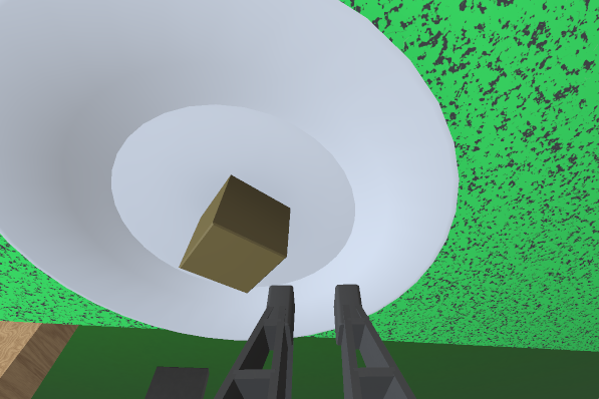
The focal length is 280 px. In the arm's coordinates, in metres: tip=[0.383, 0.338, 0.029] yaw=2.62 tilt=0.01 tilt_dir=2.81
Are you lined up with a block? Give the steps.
Block: at (239, 237)
Where the gripper would land: (312, 195)
Offset right in the image ≈ -0.034 m
Offset up in the image ≈ 0.007 m (measured in the arm's xy plane; from this camera angle, the point appears below the landing spot)
Image right, in the arm's axes = (cos(yaw), sin(yaw)) = (cos(2.62), sin(2.62)) = (-0.867, 0.498)
Image up, in the arm's axes = (-sin(yaw), cos(yaw)) = (-0.498, -0.867)
Move = offset right × image right + offset up × image up = -0.034 × (-0.867, 0.498) + 0.007 × (-0.498, -0.867) = (0.026, -0.023) m
New position = tip + move = (0.383, 0.338) + (0.026, -0.023) = (0.409, 0.315) m
Length of the move = √(0.026² + (-0.023)²) = 0.035 m
Lined up (within 0.02 m)? 0.035 ≥ 0.02, so no
